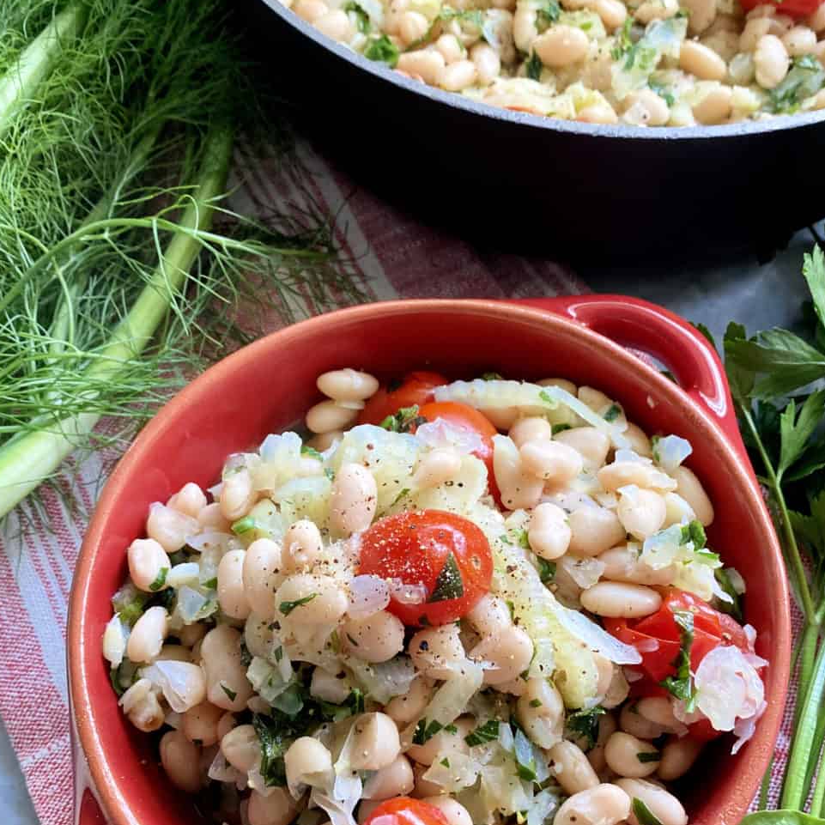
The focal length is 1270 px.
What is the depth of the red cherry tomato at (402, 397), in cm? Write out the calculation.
Edge pixels: (358, 420), (443, 377)
Real span ≈ 2.3 cm
Span in the image = √((443 - 358)² + (420 - 377)²) = 95 px
Distance from the camera = focal length × real span / span in the image = 1270 × 2.3 / 95 = 30.7 cm
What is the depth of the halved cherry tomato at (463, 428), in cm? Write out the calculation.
Edge pixels: (419, 406), (499, 494)
Real span ≈ 2.6 cm
Span in the image = √((499 - 419)² + (494 - 406)²) = 119 px
Distance from the camera = focal length × real span / span in the image = 1270 × 2.6 / 119 = 27.7 cm
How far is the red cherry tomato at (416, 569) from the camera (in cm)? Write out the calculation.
Edge pixels: (356, 568), (493, 568)
Real span ≈ 2.6 cm
Span in the image = 493 - 356 = 137 px
Distance from the camera = focal length × real span / span in the image = 1270 × 2.6 / 137 = 24.1 cm
